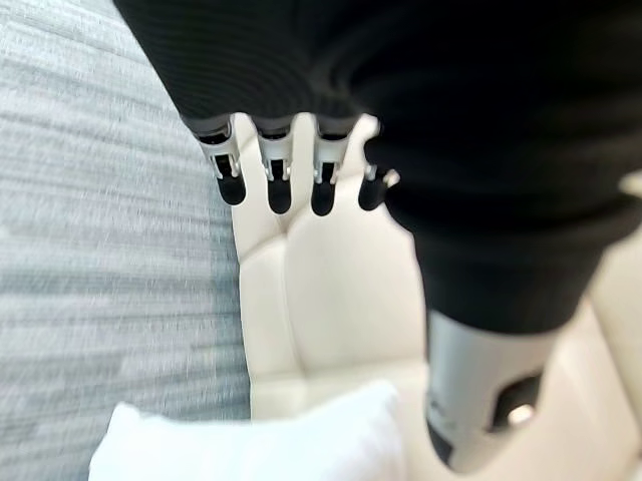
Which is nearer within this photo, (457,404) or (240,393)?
(457,404)

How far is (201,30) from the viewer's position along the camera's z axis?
60mm

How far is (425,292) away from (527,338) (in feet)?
0.07

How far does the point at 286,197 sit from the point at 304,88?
0.14 m

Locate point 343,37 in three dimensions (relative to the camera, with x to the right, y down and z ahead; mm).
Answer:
(3, -37, 52)

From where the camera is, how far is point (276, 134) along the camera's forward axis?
0.459 feet

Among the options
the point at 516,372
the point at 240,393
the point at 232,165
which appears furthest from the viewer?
the point at 240,393

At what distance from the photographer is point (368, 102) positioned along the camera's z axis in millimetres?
60

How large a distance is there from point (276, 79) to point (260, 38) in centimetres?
1.2

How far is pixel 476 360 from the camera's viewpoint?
0.232 feet

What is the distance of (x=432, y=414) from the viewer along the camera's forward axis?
8.8cm

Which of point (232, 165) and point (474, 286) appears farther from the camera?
point (232, 165)

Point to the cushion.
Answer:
(262, 445)

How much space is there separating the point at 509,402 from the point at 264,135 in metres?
0.13

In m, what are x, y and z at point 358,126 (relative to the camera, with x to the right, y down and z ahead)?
(0.036, -0.155, 0.368)

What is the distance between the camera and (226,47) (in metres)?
0.06

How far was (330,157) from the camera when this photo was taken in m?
0.15

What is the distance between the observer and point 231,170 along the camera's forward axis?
0.16 m
